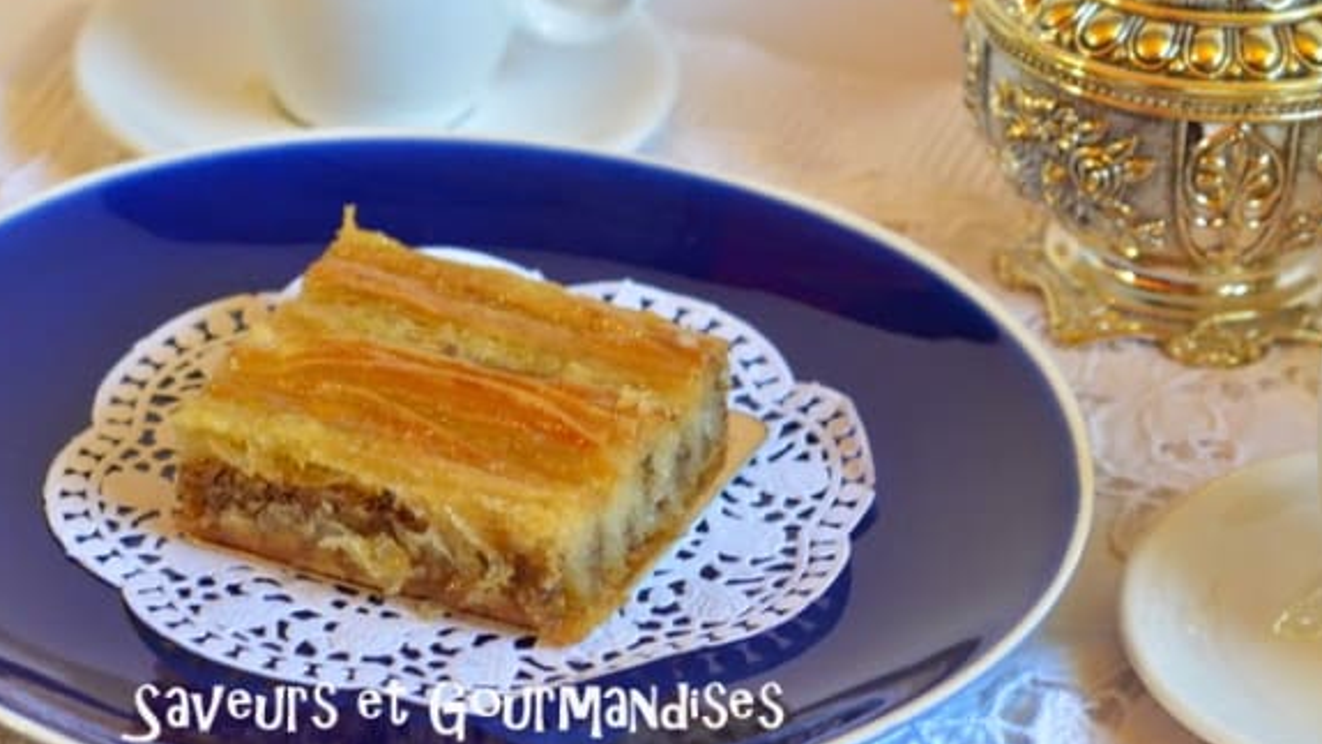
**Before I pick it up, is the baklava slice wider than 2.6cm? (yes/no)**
yes

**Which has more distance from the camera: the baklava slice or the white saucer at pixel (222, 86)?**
the white saucer

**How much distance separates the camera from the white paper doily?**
50.1cm

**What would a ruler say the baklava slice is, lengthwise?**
8.1cm

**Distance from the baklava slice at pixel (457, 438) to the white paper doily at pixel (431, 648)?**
3.2cm

